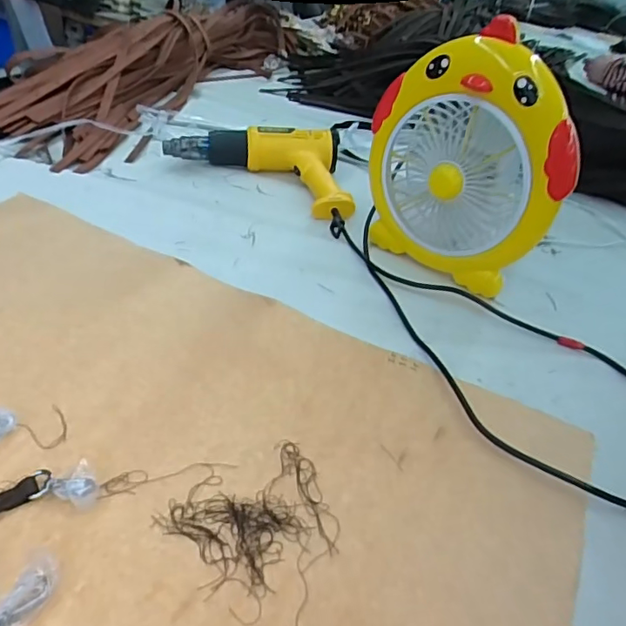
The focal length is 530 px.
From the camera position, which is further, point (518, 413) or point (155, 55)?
point (155, 55)

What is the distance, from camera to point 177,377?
0.51m

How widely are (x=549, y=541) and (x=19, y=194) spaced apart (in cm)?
76.5

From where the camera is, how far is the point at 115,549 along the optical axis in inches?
14.99

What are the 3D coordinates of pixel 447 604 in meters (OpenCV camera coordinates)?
(0.095, 0.205, 0.372)

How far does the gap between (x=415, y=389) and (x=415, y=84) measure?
1.137ft

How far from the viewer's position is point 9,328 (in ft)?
1.78

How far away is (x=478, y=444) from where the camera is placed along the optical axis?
0.47m

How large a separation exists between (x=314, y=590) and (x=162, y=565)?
0.11 meters

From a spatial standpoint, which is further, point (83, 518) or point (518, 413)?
point (518, 413)

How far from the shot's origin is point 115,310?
57.6 centimetres

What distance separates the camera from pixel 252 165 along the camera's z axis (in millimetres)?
853

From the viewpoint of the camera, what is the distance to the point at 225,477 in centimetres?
43.3

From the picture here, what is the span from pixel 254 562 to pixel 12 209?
58.4cm

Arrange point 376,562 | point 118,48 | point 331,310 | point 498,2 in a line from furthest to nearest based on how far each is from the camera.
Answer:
point 498,2 > point 118,48 > point 331,310 > point 376,562

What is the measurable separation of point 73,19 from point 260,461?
1.90 m

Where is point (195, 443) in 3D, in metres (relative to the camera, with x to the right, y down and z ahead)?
(-0.102, 0.113, 0.458)

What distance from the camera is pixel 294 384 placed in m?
0.52

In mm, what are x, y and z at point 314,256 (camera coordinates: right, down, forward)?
(2, -75, 700)

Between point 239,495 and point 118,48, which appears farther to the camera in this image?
point 118,48

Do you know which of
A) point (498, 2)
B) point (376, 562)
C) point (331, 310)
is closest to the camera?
point (376, 562)

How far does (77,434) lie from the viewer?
0.45 m

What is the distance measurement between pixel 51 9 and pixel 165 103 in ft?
3.81
